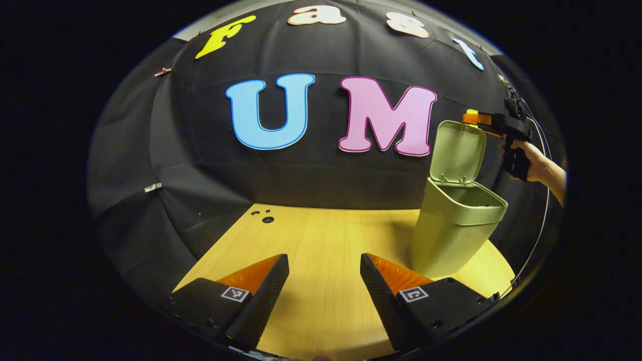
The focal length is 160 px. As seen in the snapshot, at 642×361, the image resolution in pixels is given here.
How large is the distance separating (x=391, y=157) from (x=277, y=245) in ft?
1.767

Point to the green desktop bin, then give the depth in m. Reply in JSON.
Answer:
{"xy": [454, 230], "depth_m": 0.241}

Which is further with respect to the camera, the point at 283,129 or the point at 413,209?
the point at 413,209

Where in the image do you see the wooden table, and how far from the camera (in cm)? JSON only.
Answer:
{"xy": [321, 236], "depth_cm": 56.4}

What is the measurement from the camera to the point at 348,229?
0.597 m

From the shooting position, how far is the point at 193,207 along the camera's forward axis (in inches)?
24.56

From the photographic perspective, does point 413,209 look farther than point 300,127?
Yes

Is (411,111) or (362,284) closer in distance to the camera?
(362,284)

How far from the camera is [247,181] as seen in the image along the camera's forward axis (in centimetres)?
62.7

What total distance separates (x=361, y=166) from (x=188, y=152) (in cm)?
75.2

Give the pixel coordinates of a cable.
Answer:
[547,207]

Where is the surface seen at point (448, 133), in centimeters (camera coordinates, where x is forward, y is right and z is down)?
(32.3, 35.0, -16.3)

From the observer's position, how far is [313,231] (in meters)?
0.592

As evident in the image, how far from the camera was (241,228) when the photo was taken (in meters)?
0.580

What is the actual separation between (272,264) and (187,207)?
0.807 meters

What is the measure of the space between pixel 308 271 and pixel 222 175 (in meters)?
0.547

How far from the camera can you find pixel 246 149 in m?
0.529

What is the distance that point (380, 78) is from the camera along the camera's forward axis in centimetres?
38.1

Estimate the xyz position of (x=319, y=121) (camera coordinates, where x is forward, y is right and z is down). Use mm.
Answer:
(474, -11, -228)

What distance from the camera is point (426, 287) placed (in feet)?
0.205
